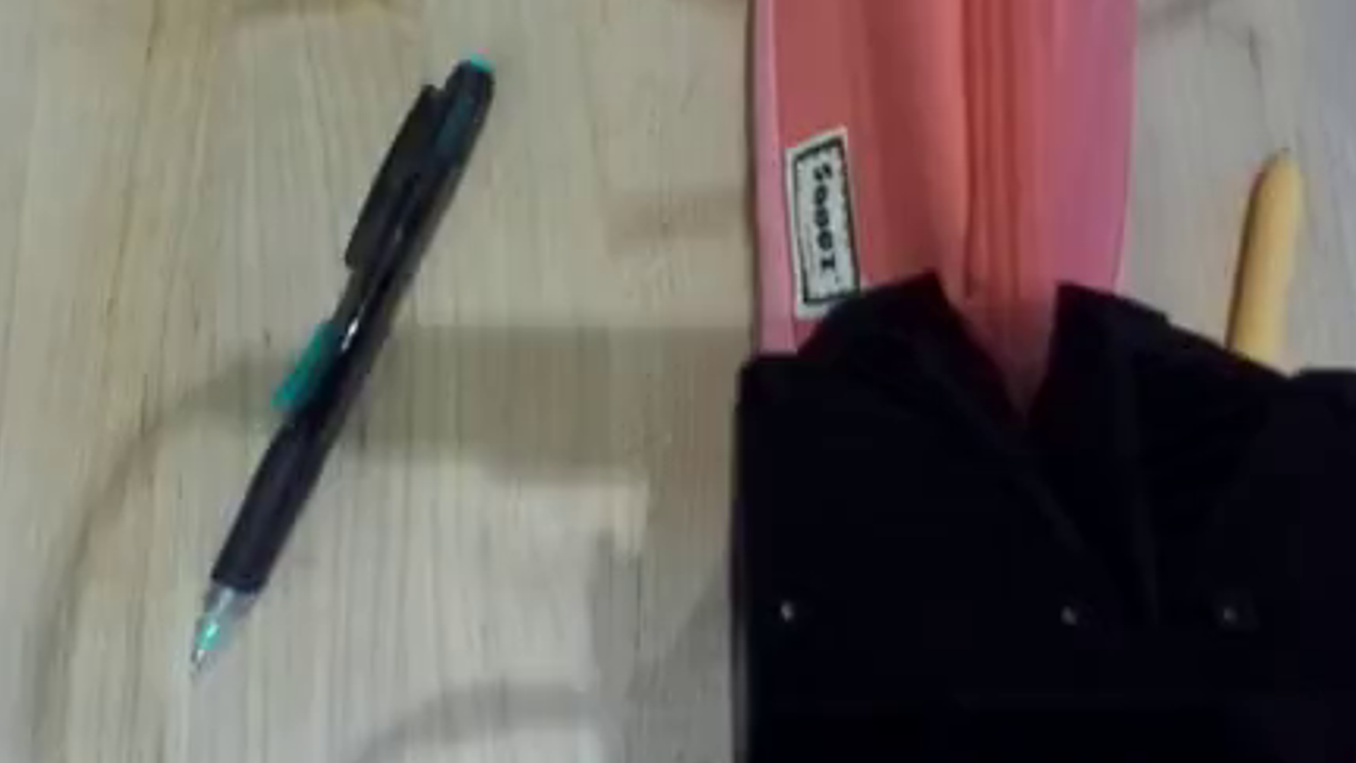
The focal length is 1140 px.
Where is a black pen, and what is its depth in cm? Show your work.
Position in the image: (412, 193)
Endpoints: (192, 661), (472, 61)
Size in pixels = √((472 − 192)² + (661 − 61)²) = 662 px
True size ≈ 14.7 cm
Distance from the camera = focal length × true size / size in pixels = 1140 × 14.7 / 662 = 25.3 cm
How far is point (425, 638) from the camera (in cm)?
25.2
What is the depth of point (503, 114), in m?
0.279
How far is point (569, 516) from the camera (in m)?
0.260
